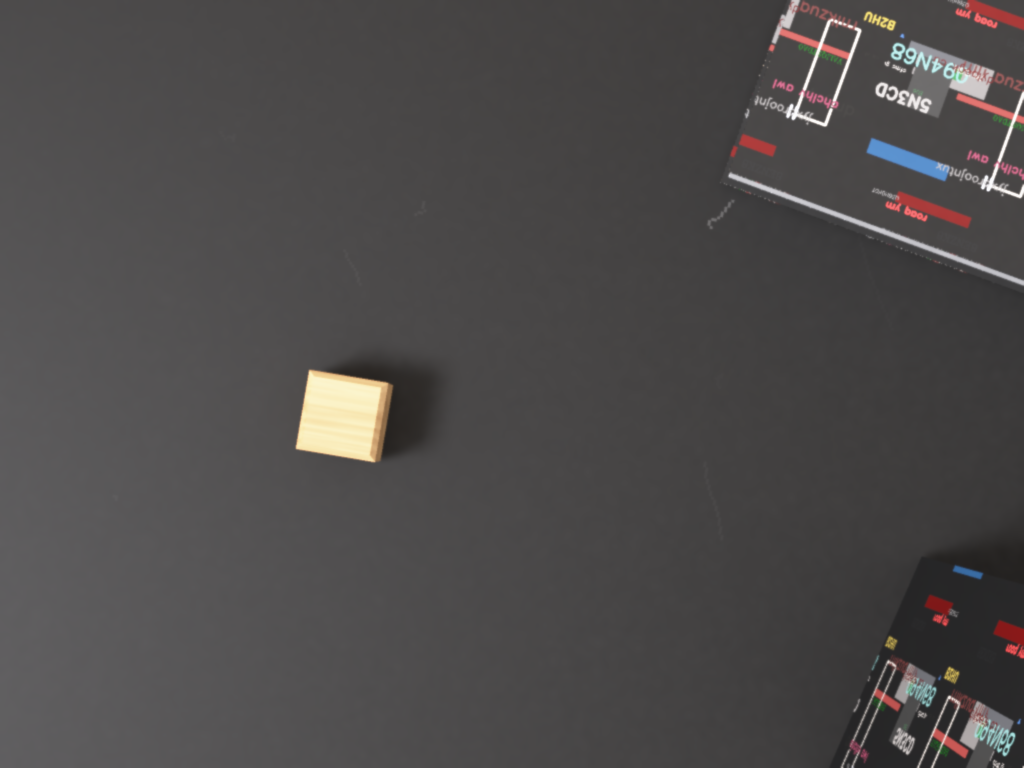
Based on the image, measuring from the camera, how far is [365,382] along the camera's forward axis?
1.395 feet

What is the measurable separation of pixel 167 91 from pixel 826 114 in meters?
0.173

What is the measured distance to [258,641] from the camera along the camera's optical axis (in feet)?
1.451

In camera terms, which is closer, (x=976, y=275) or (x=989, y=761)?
(x=989, y=761)

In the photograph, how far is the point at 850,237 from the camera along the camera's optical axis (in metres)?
0.446

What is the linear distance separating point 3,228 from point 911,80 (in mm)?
240

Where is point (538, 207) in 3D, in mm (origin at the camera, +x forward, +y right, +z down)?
(446, 7, -47)

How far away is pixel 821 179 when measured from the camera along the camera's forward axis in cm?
42.8

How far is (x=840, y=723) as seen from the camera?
1.449 ft

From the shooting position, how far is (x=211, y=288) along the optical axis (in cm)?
44.6

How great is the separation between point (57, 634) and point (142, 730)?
0.111ft

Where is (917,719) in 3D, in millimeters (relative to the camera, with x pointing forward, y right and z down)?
(385, 93, 77)

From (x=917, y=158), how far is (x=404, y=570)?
0.557ft

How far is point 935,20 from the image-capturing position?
1.409ft

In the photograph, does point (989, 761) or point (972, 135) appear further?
point (972, 135)

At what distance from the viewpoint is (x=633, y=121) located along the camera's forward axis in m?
0.447
